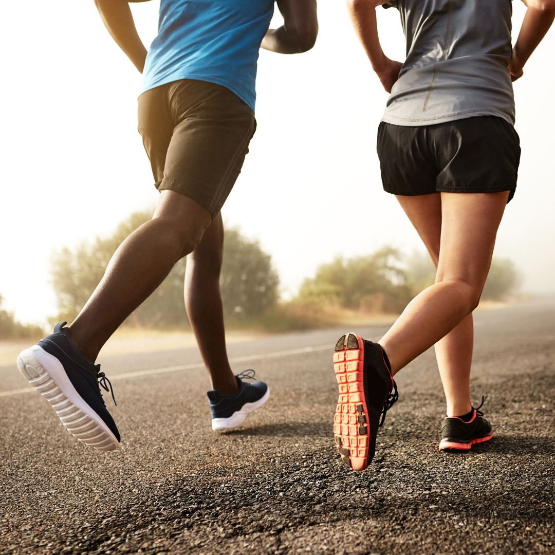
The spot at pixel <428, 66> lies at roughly 1947mm from the camera.
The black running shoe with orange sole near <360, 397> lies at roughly 1657mm from the camera.
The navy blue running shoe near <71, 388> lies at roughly 1694mm from the camera.
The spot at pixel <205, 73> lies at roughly 1936mm from the camera.
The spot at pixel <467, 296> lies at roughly 1811mm from the camera.
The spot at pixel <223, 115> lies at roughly 1932mm from the camera.
